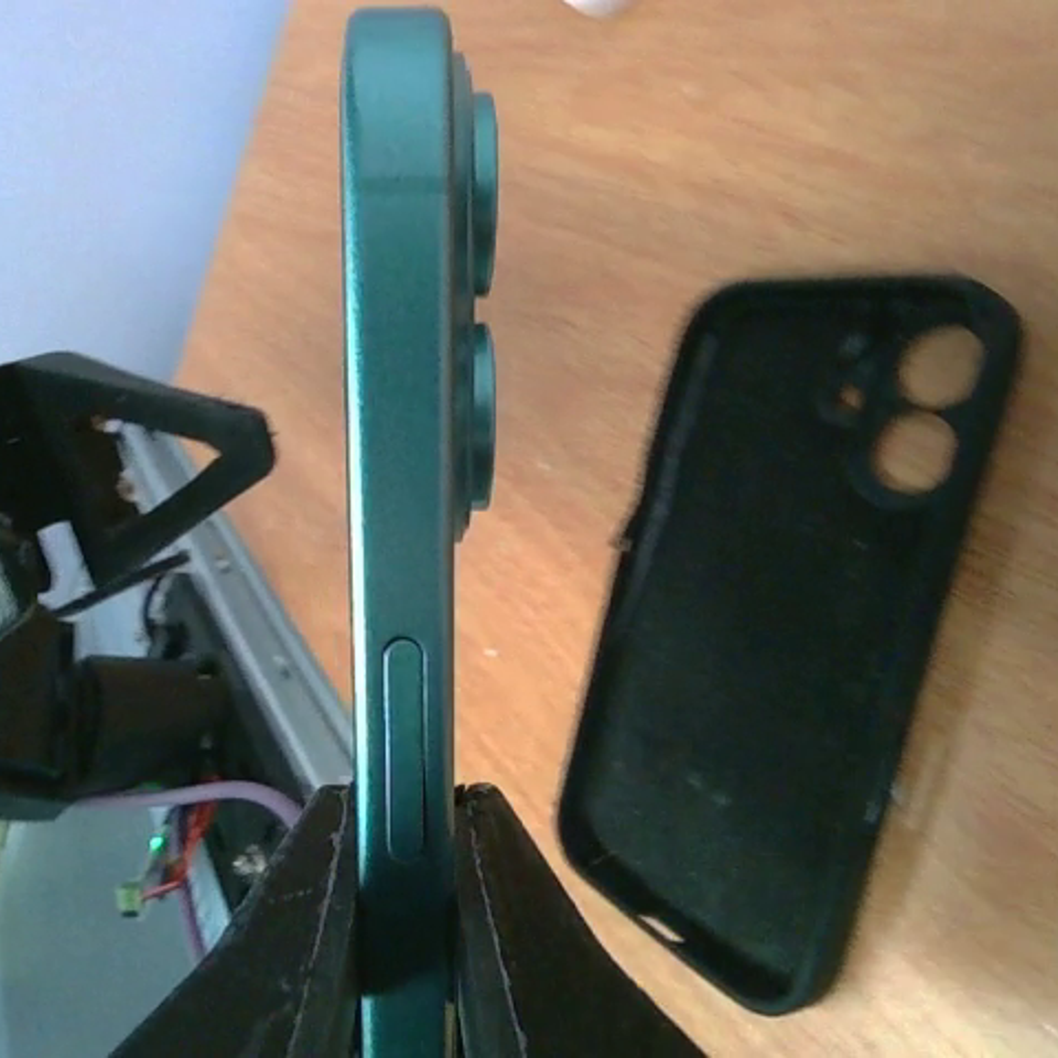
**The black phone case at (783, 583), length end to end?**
About 6.1 inches.

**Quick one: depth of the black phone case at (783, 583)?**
About 7.5 inches.

